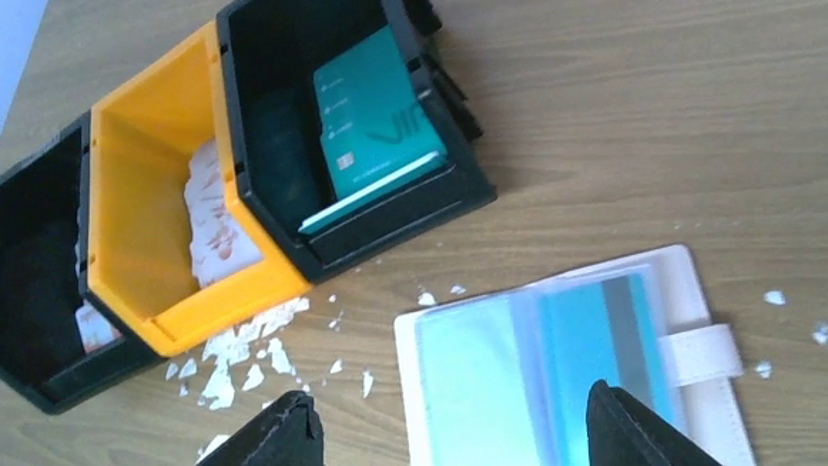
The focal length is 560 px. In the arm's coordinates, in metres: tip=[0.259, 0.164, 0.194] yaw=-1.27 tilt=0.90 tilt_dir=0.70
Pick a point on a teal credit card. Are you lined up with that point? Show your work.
Teal credit card: pixel (382, 141)
Going straight down, the gripper lands at: (637, 426)
Error right in the image: about -0.130 m
Error up in the image: about 0.169 m
Image right, in the arm's axes = (cos(yaw), sin(yaw)) = (cos(-1.27), sin(-1.27)) = (0.296, -0.955)
Image up, in the arm's axes = (-sin(yaw), cos(yaw)) = (0.955, 0.296)
Move = error right * image right + error up * image up = -0.130 * (0.296, -0.955) + 0.169 * (0.955, 0.296) = (0.123, 0.174) m
Target = tip + move = (0.259, 0.164) + (0.123, 0.174) = (0.382, 0.338) m
Length of the move = sqrt(0.123^2 + 0.174^2) = 0.213 m
Lined up (within 0.02 m)? 0.213 >= 0.02, so no
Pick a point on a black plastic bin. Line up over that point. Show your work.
Black plastic bin: pixel (43, 362)
Going straight down, the gripper lands at: (637, 426)
Error right in the image: about -0.403 m
Error up in the image: about 0.048 m
Image right, in the arm's axes = (cos(yaw), sin(yaw)) = (cos(-1.27), sin(-1.27)) = (0.296, -0.955)
Image up, in the arm's axes = (-sin(yaw), cos(yaw)) = (0.955, 0.296)
Move = error right * image right + error up * image up = -0.403 * (0.296, -0.955) + 0.048 * (0.955, 0.296) = (-0.073, 0.399) m
Target = tip + move = (0.259, 0.164) + (-0.073, 0.399) = (0.186, 0.563) m
Length of the move = sqrt((-0.073)^2 + 0.399^2) = 0.406 m
Already lined up (within 0.02 m)? 0.406 >= 0.02, so no
